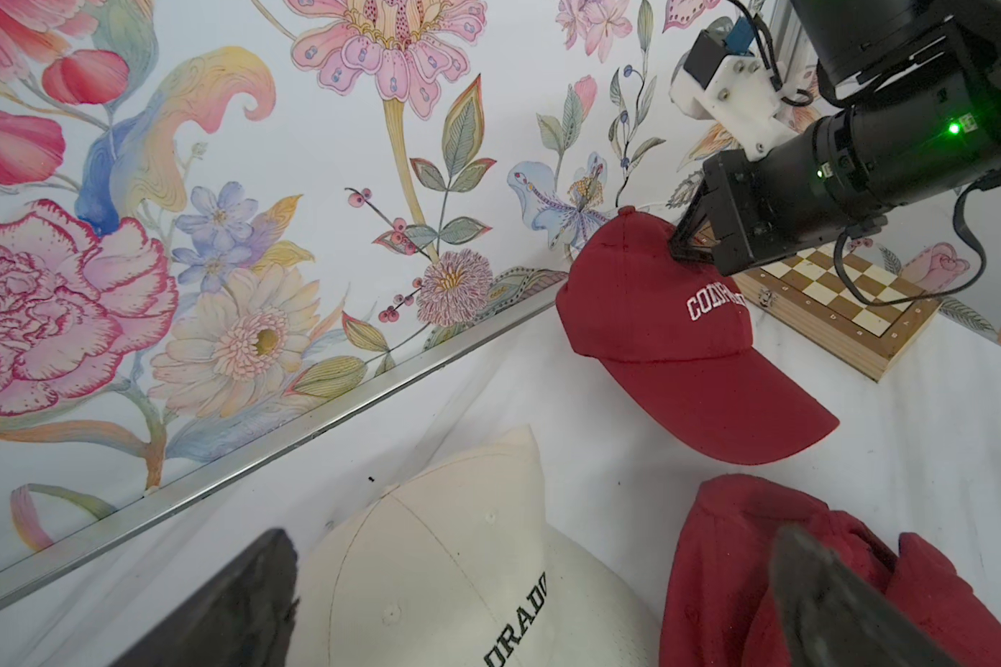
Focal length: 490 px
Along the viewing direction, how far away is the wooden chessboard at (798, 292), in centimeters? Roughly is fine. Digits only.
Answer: 50
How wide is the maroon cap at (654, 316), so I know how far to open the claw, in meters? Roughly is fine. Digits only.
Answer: 0.11
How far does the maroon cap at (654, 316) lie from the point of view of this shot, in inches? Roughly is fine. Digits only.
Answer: 14
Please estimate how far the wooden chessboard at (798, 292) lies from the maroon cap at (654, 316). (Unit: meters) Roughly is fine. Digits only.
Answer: 0.23
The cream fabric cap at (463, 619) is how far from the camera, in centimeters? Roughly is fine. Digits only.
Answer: 24
